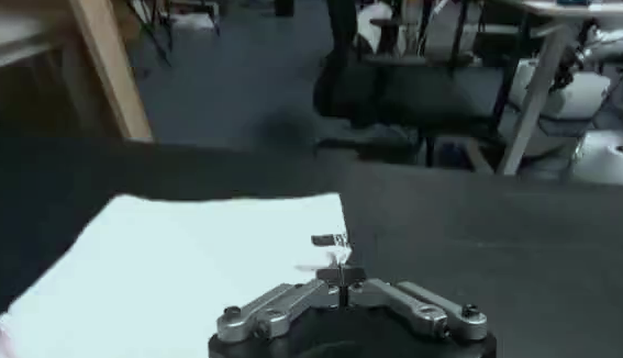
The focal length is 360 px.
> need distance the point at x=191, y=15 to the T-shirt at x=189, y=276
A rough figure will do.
~186 inches
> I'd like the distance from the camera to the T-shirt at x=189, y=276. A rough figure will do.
~9 inches
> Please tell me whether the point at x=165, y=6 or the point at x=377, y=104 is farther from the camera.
the point at x=165, y=6
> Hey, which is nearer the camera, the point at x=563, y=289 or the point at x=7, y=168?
the point at x=563, y=289
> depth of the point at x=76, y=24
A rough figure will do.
~37 inches
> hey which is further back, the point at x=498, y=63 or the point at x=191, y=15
the point at x=191, y=15
